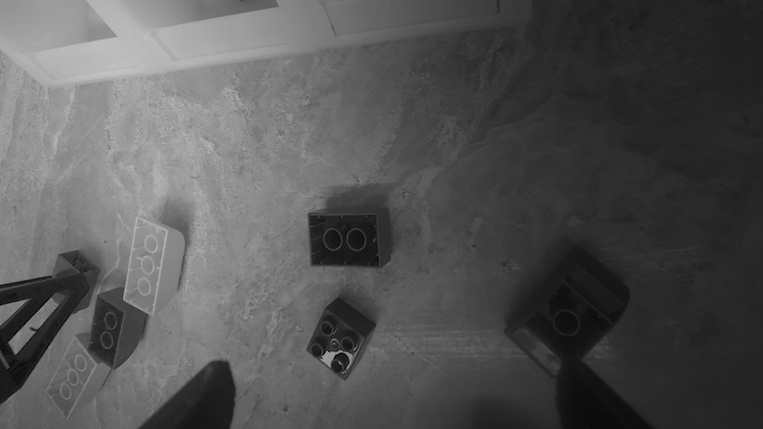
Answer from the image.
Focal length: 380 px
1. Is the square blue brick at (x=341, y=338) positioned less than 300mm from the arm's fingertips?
Yes
